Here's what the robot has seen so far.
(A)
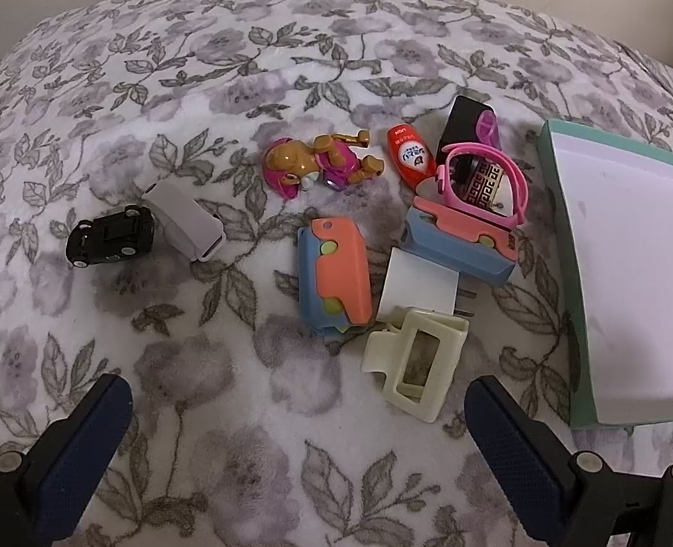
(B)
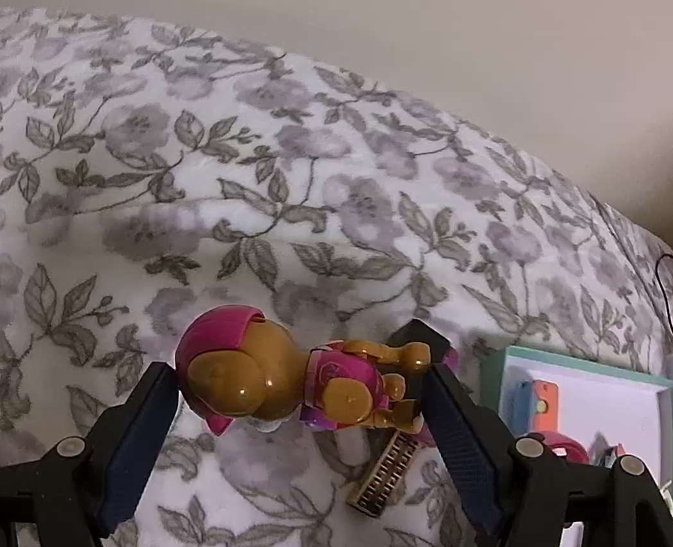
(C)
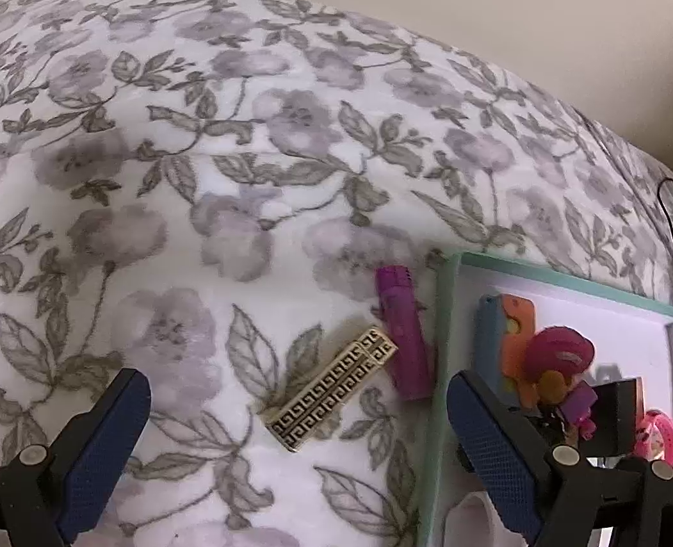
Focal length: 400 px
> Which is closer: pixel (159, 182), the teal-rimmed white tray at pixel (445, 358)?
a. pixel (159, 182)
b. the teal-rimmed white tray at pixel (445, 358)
b
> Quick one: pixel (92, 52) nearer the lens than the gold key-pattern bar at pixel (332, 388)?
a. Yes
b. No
b
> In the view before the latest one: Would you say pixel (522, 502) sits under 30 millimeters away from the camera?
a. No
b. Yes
a
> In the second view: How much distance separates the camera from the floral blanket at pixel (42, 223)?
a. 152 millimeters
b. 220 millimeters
b
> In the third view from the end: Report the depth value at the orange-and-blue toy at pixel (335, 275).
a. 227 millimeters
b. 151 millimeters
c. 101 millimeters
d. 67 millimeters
a
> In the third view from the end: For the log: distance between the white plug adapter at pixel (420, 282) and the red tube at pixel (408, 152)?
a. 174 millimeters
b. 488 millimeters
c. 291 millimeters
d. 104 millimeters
d
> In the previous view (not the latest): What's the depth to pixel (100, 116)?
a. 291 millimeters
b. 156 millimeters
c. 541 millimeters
a
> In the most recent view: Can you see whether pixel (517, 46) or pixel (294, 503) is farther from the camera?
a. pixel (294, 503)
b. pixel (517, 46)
b
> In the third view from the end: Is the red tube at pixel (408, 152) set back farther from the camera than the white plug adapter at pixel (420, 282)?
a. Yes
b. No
a
